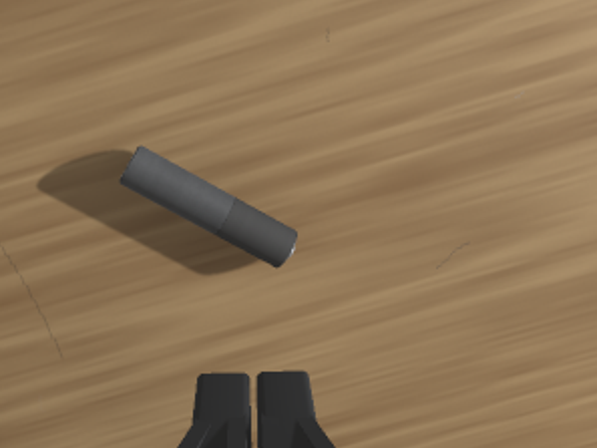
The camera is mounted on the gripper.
I need the actual distance from the battery near (210, 207) to point (204, 366), not the on-screen one.
A. 1.3 centimeters B. 9.3 centimeters C. 4.8 centimeters D. 2.5 centimeters
C. 4.8 centimeters
I want to know how far point (286, 49) is from the camera.
A. 8.2 centimeters B. 2.0 centimeters C. 16.5 centimeters D. 4.1 centimeters
C. 16.5 centimeters
Please report the distance between the lens and the battery near (210, 207).
A. 29.8 centimeters B. 16.4 centimeters
B. 16.4 centimeters
what depth is point (360, 370) at
A. 36.6 centimeters B. 19.2 centimeters C. 69.7 centimeters D. 10.1 centimeters
B. 19.2 centimeters
